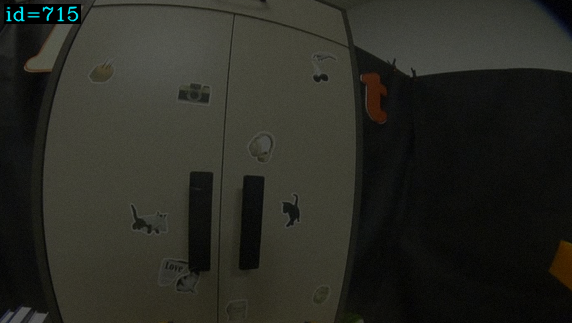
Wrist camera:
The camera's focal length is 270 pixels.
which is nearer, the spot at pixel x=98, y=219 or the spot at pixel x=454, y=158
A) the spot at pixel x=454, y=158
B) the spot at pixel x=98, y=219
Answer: B
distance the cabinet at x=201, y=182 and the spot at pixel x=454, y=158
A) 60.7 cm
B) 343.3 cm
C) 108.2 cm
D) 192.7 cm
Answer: C
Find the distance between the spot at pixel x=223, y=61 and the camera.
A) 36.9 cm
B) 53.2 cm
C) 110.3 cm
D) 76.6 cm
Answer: A
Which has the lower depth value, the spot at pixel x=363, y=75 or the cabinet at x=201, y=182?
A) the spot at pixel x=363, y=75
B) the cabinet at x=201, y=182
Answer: B
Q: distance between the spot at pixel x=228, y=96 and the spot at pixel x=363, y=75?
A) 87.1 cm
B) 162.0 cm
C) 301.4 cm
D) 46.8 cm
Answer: A
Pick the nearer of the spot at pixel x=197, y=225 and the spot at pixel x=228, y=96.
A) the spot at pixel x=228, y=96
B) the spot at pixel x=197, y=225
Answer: B
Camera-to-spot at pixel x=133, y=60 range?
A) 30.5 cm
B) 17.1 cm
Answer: A
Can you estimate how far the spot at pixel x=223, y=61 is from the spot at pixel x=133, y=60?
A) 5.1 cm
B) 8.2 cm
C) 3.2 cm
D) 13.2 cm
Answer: D
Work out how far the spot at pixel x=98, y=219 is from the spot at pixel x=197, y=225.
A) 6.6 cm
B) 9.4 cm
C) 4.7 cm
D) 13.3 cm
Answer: D
